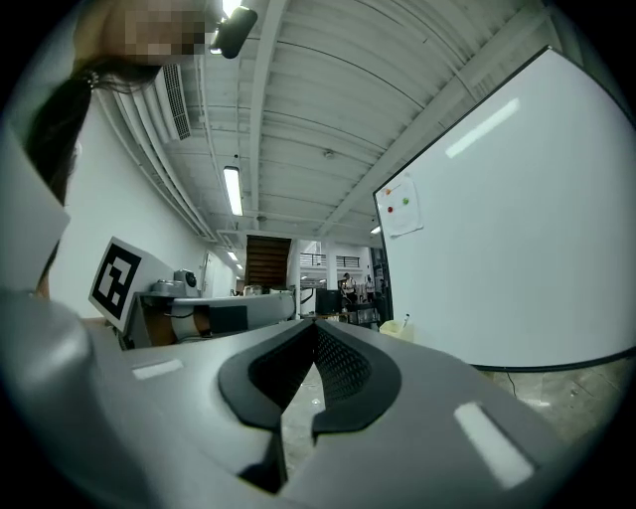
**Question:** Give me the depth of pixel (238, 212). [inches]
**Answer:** 86.0in.

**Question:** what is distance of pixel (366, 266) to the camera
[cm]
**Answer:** 379.6cm.

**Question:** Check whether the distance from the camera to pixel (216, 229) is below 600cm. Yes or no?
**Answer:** Yes.

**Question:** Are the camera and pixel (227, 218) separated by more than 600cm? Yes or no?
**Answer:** No.

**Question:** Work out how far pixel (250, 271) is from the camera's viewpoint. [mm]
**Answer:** 4106mm.

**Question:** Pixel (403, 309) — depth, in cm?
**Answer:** 56.0cm.

